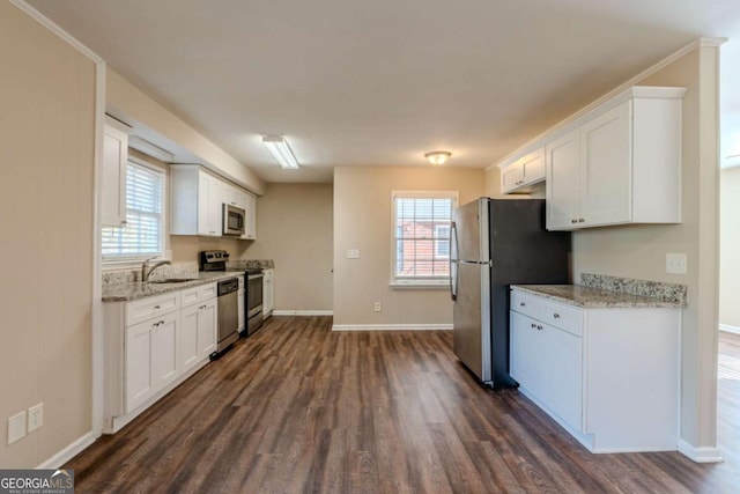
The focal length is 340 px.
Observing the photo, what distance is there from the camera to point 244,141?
3.92 metres

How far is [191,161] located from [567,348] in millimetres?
4131

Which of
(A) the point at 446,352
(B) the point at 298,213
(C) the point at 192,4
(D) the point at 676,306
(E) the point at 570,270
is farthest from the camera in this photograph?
(B) the point at 298,213

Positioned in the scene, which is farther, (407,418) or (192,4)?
(407,418)

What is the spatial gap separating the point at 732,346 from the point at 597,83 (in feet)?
13.2

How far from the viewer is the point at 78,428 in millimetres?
2061

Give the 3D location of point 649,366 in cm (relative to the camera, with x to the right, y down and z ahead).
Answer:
(173, 74, 209)

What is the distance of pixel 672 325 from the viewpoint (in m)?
2.08

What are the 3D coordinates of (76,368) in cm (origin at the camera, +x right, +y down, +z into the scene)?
(-180, 75, 207)

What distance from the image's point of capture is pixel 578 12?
177 centimetres

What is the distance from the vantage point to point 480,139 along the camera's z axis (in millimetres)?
3811

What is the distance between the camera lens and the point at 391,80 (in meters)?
2.48

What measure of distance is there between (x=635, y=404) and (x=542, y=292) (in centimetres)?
87

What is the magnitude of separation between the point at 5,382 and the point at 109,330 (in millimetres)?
662

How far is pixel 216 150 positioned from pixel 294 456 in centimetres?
352

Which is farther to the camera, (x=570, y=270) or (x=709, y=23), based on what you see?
(x=570, y=270)

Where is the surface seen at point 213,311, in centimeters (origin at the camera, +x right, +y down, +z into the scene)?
(-174, 72, 372)

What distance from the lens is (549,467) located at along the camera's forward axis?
1.93 meters

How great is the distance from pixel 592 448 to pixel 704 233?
4.78 ft

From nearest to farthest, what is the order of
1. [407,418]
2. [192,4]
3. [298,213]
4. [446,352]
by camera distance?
[192,4] < [407,418] < [446,352] < [298,213]

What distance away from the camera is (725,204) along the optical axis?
4934mm

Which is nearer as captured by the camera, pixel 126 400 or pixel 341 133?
pixel 126 400

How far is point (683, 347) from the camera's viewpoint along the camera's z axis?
6.78 ft
